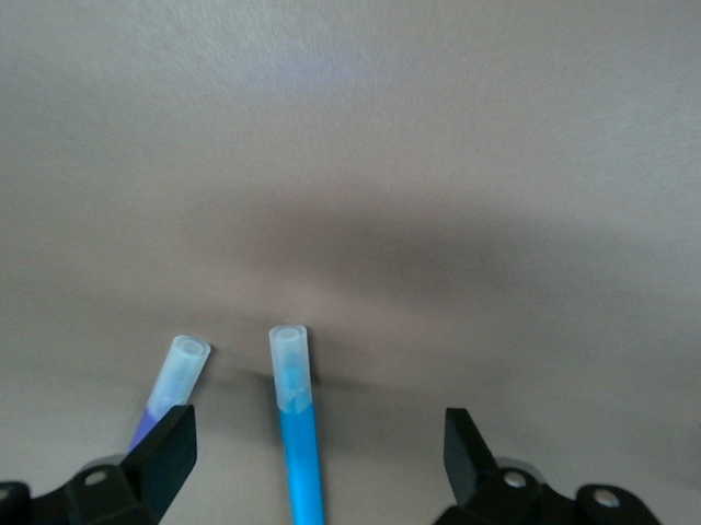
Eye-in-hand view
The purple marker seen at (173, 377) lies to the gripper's left.
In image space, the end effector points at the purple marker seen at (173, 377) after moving up.
